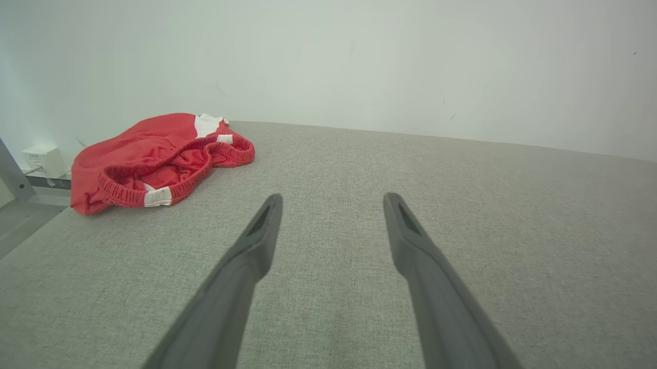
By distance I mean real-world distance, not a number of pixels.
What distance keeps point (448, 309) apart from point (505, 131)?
73.6cm

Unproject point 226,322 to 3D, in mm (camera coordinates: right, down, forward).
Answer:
(-25, 34, 59)

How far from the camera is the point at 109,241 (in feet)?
0.753

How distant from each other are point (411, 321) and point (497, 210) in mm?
174

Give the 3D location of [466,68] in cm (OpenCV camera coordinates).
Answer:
(31.6, -26.6, 57.6)

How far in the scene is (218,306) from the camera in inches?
2.38

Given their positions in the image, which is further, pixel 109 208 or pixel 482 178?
pixel 482 178

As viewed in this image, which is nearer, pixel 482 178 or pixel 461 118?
pixel 482 178

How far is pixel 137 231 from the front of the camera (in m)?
0.238

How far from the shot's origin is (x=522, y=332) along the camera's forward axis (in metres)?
0.178

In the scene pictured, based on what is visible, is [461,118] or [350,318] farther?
[461,118]

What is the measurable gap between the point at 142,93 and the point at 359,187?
65.6cm

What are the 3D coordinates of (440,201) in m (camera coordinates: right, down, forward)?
(0.127, 0.019, 0.284)

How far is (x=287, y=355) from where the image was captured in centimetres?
16.4

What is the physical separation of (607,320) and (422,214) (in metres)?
0.168

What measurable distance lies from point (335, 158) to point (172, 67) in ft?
1.700

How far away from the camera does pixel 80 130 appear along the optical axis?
699mm

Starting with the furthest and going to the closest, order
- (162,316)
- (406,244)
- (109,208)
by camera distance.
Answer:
(109,208), (162,316), (406,244)

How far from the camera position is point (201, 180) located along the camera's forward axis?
30.0cm

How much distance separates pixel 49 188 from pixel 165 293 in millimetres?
904

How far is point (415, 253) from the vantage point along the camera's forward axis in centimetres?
7.8

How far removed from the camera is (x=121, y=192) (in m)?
0.236

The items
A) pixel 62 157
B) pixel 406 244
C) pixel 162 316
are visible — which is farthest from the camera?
pixel 62 157
